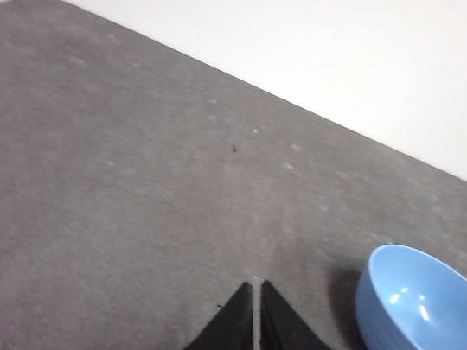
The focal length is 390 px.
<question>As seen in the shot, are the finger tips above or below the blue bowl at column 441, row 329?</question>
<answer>above</answer>
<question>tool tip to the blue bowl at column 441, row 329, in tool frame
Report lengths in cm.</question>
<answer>right by 15.5, down by 15.0, forward by 17.0</answer>
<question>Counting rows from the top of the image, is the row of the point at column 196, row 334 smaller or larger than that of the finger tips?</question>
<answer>larger</answer>
